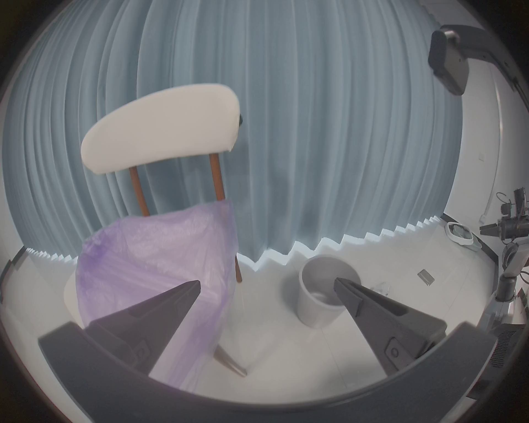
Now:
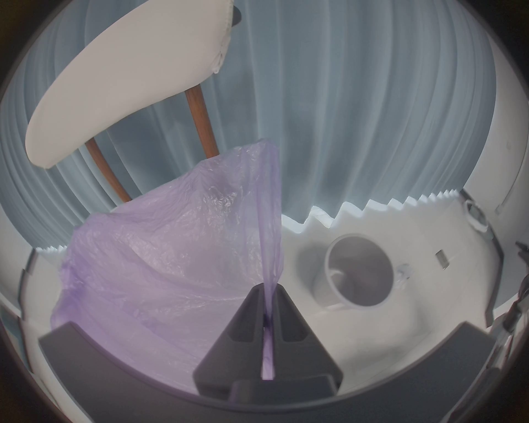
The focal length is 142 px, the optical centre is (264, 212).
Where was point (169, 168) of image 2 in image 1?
[182, 202]
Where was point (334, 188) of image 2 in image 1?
[312, 226]
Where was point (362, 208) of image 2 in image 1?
[339, 242]
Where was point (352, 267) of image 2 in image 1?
[330, 288]
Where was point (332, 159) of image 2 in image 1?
[307, 202]
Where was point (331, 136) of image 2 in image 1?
[304, 184]
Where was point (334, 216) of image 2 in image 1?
[313, 249]
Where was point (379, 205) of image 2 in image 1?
[355, 239]
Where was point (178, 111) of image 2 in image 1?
[198, 162]
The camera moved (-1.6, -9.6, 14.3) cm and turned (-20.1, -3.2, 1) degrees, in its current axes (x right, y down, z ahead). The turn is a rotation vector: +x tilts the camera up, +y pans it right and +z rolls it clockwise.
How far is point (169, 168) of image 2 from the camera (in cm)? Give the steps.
Match in image 1: (182, 202)
Lens distortion: too large to triangulate
Estimated depth: about 42.4 cm
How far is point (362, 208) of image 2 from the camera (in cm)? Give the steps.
Match in image 1: (339, 242)
Lens distortion: too large to triangulate
Estimated depth: about 80.5 cm
